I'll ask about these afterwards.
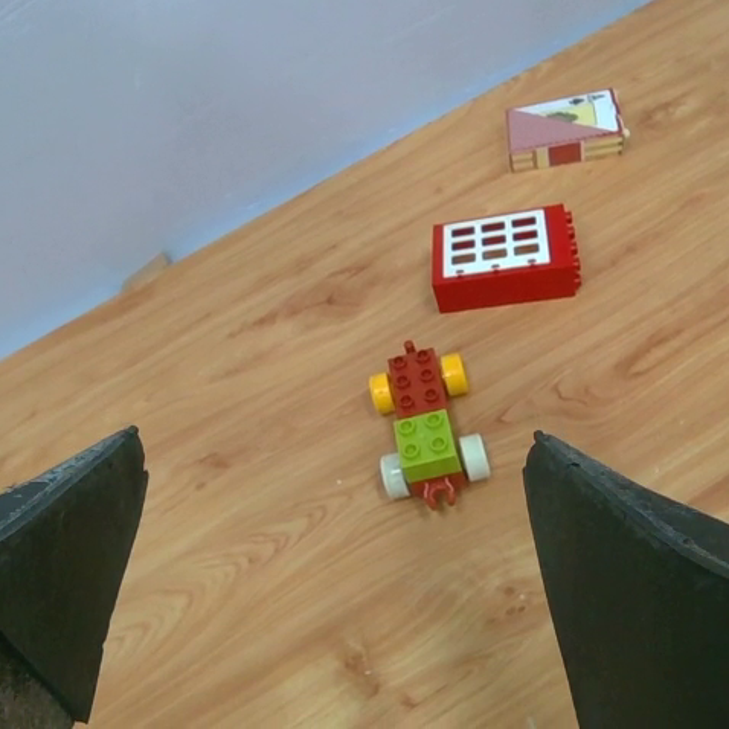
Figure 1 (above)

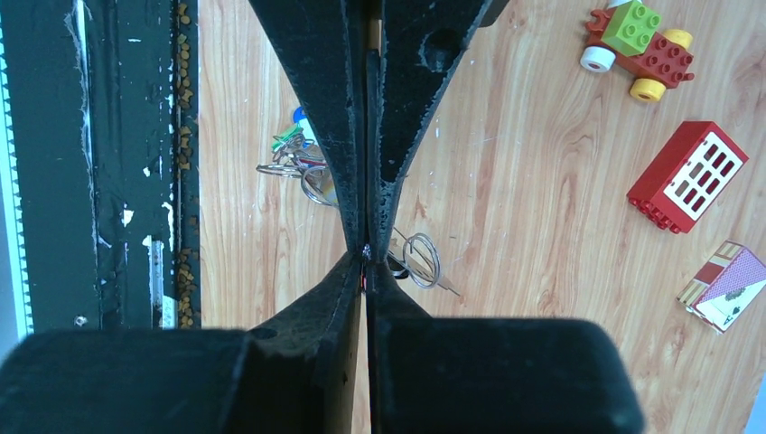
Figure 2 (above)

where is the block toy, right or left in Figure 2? right
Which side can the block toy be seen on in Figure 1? right
